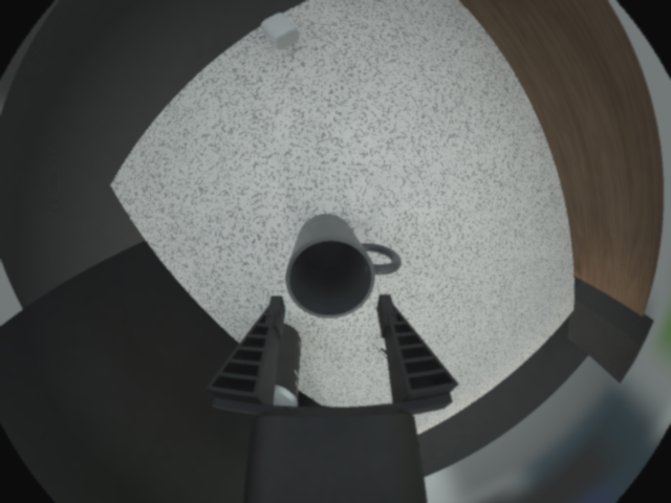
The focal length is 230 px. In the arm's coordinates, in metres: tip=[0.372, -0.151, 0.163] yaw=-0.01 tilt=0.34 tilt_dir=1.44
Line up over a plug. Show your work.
Plug: at (280, 30)
Where the gripper would land: (325, 245)
Gap right in the image ≈ -0.050 m
Gap up in the image ≈ 0.261 m
Image right, in the arm's axes = (cos(yaw), sin(yaw)) = (cos(-0.01), sin(-0.01)) = (1.000, -0.010)
Image up, in the arm's axes = (-sin(yaw), cos(yaw)) = (0.010, 1.000)
Move = gap right * image right + gap up * image up = -0.050 * (1.000, -0.010) + 0.261 * (0.010, 1.000) = (-0.047, 0.262) m
New position = tip + move = (0.372, -0.151) + (-0.047, 0.262) = (0.325, 0.111) m
Distance to move = sqrt((-0.047)^2 + 0.262^2) = 0.266 m
Lined up already (within 0.02 m)? 0.266 >= 0.02, so no
